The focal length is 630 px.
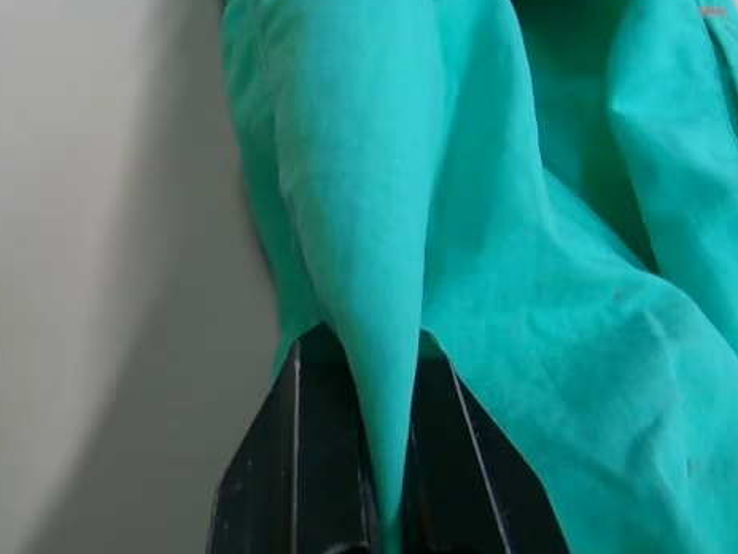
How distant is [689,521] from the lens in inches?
3.56

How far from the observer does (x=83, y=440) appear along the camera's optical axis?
9.6 centimetres

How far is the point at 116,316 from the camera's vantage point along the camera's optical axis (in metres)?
0.11

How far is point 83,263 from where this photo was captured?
0.11 meters

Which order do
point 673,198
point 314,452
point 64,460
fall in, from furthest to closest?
point 673,198
point 64,460
point 314,452

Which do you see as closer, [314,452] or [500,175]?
[314,452]

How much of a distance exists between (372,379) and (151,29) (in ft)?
0.40

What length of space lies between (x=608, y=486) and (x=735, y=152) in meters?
0.13

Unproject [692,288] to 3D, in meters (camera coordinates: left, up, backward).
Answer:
(-0.072, -0.003, -0.143)

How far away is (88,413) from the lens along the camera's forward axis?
99 mm

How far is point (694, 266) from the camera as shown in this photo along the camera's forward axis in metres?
0.15

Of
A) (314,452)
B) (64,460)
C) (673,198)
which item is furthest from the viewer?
(673,198)

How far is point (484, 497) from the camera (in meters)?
0.06

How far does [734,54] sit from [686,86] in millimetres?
33

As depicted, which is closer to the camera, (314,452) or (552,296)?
(314,452)

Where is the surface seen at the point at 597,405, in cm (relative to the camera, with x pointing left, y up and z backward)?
(-3.5, -2.0, -9.8)

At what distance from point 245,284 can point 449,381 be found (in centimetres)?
6.2

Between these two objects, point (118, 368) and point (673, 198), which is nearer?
point (118, 368)

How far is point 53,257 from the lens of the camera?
110mm

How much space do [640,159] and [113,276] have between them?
127 millimetres

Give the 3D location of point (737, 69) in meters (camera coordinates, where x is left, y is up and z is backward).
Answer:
(-0.109, 0.062, -0.191)

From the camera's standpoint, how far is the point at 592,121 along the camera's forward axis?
6.68 inches

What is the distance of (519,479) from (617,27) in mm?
151
